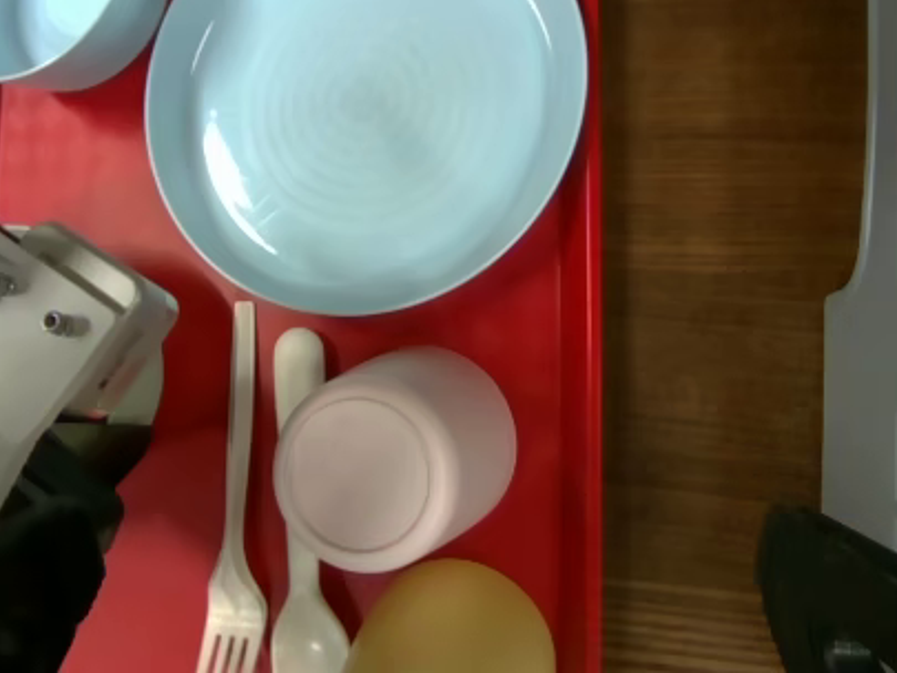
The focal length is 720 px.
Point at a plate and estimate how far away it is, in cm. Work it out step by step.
Pixel: (368, 98)
Edges: (147, 95), (585, 95)
Apparent size = 585 − 147 = 438 px
Actual size ≈ 18.5 cm
Depth = focal length × actual size / apparent size = 720 × 18.5 / 438 = 30.4 cm
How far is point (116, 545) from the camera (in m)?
0.315
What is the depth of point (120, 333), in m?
0.194
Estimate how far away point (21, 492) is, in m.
0.199
